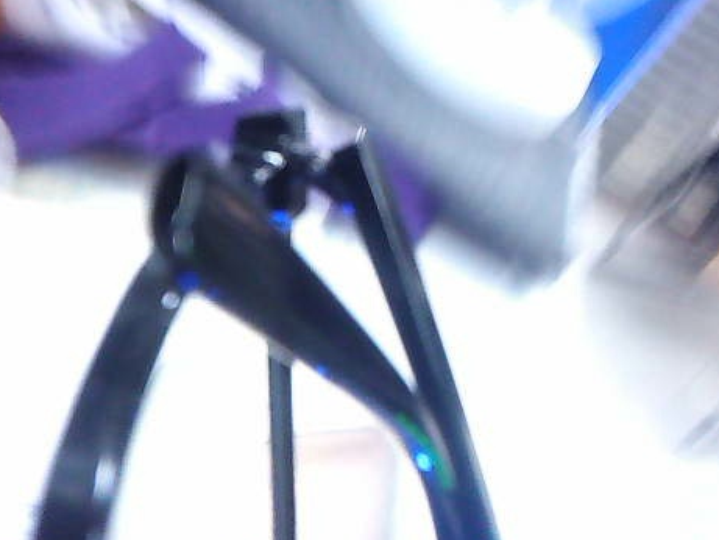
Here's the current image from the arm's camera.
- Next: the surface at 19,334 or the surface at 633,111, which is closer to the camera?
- The surface at 19,334 sits closer.
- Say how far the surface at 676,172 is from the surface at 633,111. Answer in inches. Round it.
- Somewhere around 9 inches.
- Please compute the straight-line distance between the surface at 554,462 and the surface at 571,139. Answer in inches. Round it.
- About 11 inches.
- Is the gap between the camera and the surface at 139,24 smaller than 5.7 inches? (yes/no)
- No.
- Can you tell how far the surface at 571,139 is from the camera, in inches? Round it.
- Estimated at 22 inches.
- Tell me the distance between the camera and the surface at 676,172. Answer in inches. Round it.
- 79 inches.
